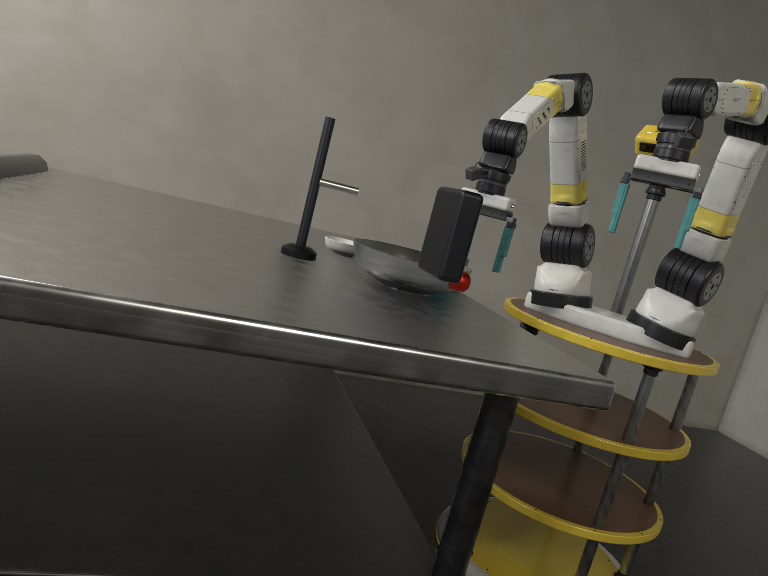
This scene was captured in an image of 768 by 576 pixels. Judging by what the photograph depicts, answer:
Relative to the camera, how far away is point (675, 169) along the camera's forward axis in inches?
43.07

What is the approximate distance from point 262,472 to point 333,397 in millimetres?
637

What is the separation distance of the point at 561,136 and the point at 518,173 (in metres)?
2.13

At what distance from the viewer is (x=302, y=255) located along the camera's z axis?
158.0 centimetres

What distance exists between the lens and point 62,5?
8.966ft

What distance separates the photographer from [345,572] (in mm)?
1169

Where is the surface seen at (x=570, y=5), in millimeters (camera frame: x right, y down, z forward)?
(1074, -1627, 3405)

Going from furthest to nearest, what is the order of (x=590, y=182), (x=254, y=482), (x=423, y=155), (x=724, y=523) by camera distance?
(x=590, y=182), (x=423, y=155), (x=724, y=523), (x=254, y=482)

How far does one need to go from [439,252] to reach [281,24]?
2330 millimetres

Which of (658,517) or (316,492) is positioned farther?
(658,517)

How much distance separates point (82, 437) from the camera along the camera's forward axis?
1.41 m

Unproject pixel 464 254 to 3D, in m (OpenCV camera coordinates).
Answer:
(0.155, -0.064, 1.138)

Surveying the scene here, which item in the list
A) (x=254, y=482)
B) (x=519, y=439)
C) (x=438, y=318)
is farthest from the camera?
(x=519, y=439)

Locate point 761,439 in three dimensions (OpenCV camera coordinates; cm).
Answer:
(264.9, 106.3, 414.9)

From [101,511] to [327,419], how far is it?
81.2 centimetres

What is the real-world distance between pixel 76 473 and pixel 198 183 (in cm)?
205.9

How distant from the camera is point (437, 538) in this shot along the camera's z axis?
68.58 inches

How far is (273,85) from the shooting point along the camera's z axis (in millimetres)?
3062

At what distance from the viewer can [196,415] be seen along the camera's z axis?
5.493 ft

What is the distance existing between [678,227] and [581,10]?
1.55 m

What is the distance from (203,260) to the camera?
1.22 meters

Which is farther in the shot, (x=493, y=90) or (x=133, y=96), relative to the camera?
(x=493, y=90)

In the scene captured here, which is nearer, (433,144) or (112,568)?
(112,568)
